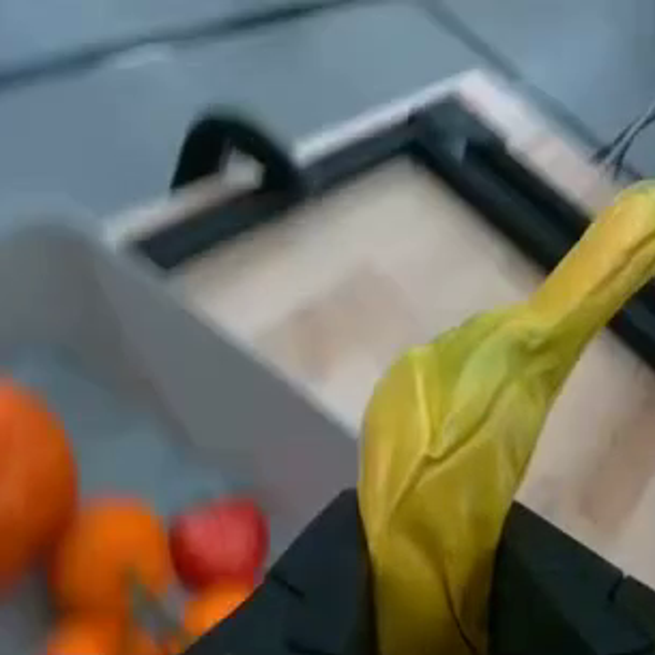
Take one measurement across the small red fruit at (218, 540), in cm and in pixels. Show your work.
Physical size ≈ 3.3 cm
Edges: (213, 502), (225, 581)
Size in the image = √((225 − 213)² + (581 − 502)²) = 80 px
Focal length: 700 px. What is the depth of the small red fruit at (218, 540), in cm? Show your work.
Depth = focal length × physical size / size in the image = 700 × 3.3 / 80 = 28.9 cm
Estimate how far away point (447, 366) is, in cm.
8.5
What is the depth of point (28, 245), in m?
0.26
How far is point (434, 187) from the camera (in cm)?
50.5
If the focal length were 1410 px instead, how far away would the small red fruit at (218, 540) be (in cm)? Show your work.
Depth = focal length × physical size / size in the image = 1410 × 3.3 / 80 = 58.2 cm
